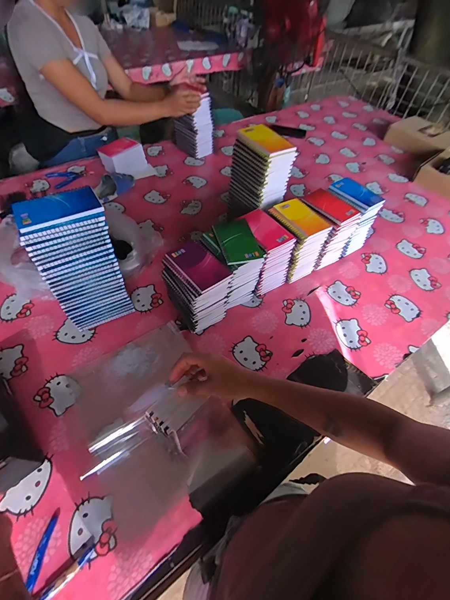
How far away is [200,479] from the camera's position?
516 millimetres

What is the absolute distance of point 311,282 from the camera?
2.634ft

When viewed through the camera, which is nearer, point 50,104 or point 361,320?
point 361,320

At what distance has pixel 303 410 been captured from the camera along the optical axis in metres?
0.442

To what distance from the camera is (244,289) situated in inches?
29.34

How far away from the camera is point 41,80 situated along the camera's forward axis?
0.966m

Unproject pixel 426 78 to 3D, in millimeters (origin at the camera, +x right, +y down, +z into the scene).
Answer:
(1035, -1139, 1498)

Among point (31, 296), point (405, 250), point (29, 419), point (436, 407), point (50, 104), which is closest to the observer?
point (29, 419)

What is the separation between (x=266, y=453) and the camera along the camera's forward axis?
21.54 inches

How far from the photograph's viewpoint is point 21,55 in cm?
91.8

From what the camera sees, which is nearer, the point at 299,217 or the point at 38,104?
the point at 299,217

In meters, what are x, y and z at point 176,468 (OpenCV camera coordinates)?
(-0.088, 0.302, 0.522)

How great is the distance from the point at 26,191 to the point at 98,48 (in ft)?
2.055

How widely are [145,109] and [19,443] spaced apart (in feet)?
3.566

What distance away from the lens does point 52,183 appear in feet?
3.375

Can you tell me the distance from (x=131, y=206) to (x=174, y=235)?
202 mm

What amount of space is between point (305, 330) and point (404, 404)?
136.7 cm

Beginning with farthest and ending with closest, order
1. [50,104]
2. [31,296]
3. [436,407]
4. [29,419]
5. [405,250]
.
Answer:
[436,407]
[50,104]
[405,250]
[31,296]
[29,419]

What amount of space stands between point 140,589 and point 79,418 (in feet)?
0.940

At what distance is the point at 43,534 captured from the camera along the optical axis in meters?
0.457

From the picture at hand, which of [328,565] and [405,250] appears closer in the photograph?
[328,565]

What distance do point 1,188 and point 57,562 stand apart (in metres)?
1.092

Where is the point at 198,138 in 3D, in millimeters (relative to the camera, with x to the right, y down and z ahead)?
(-105, -633, 1140)
